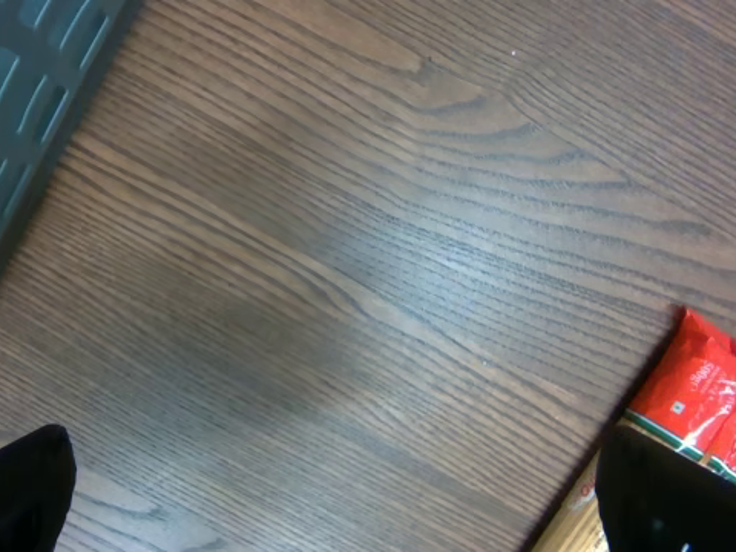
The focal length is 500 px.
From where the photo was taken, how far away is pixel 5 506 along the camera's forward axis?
0.069m

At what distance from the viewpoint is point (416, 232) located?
0.904 ft

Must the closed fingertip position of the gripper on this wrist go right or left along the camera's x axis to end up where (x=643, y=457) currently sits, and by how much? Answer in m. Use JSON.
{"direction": "right", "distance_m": 0.053}

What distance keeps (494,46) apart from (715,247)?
16.9 cm

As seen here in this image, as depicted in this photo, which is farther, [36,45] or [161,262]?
[161,262]

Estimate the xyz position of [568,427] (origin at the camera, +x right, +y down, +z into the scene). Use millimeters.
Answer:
(113, 86, 291)

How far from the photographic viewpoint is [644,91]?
28.6 cm

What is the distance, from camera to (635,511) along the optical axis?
85 millimetres

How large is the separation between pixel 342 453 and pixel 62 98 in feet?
0.734

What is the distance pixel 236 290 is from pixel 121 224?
0.233ft

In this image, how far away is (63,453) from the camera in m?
0.086

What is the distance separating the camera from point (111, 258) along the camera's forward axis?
0.257 meters

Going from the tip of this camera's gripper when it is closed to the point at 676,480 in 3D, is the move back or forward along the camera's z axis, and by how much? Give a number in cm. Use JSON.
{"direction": "back", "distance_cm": 1.9}

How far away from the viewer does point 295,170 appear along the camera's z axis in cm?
26.6

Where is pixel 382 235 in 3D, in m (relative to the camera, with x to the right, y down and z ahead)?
(0.007, -0.022, 0.273)

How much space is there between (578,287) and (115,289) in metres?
0.255

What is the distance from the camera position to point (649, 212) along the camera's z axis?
29.0 centimetres

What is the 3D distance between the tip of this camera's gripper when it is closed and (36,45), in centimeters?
17.5

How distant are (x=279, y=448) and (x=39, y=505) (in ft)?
0.669

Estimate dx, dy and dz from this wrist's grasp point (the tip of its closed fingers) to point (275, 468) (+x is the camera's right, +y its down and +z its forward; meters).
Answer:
(-0.044, 0.073, 0.179)

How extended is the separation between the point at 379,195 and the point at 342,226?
26mm

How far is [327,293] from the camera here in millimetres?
272

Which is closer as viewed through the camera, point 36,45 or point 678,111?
point 36,45

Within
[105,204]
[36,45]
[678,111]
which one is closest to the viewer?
[36,45]

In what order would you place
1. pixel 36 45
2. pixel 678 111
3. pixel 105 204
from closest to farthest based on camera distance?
pixel 36 45
pixel 105 204
pixel 678 111

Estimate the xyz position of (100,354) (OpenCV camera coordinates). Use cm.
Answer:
(-14.6, 4.3, 25.9)
